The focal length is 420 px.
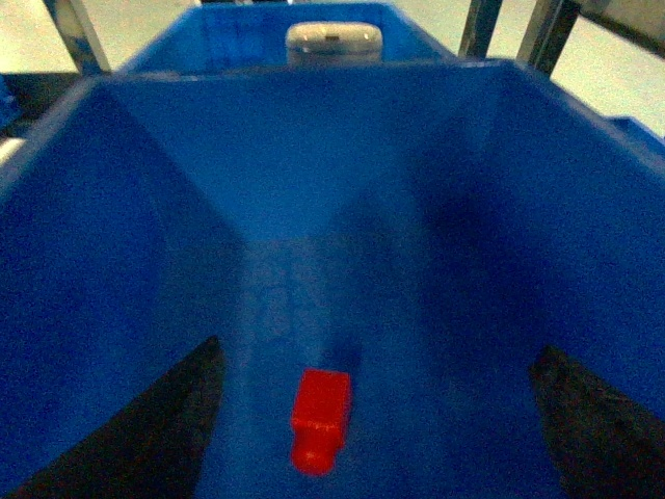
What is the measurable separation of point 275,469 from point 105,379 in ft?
0.405

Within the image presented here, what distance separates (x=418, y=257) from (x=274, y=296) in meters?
0.143

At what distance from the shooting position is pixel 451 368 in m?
0.318

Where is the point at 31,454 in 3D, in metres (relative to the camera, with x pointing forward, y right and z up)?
(0.197, -0.143, -0.091)

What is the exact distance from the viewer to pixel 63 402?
0.735ft

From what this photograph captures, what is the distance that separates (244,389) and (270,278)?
114 millimetres

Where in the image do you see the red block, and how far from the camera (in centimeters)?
(318, 418), 23.0 centimeters

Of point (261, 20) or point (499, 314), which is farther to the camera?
point (261, 20)

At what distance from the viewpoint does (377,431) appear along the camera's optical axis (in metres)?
0.281

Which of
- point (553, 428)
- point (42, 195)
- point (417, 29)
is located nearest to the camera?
point (553, 428)

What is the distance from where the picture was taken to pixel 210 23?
2.137ft

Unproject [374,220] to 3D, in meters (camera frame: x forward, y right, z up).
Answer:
(0.427, 0.037, 0.039)

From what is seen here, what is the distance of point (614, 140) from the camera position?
0.798 feet

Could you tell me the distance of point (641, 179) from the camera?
0.732ft

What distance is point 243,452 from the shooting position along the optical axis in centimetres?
27.1

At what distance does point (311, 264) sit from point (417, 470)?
0.669 feet

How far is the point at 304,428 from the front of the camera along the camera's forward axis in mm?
230

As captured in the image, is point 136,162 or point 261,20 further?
point 261,20
